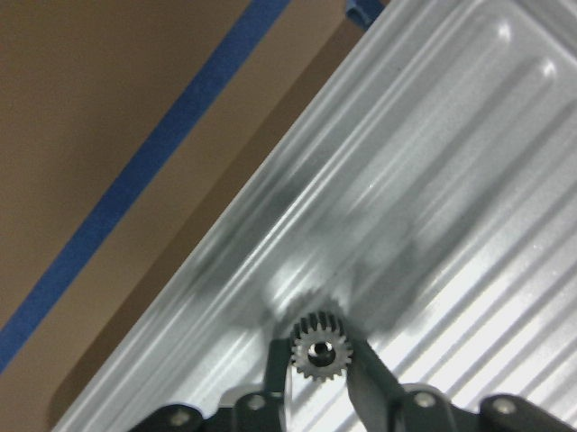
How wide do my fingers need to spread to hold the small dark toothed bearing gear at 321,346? 0.8 in
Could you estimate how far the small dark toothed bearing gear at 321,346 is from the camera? 5.7 in
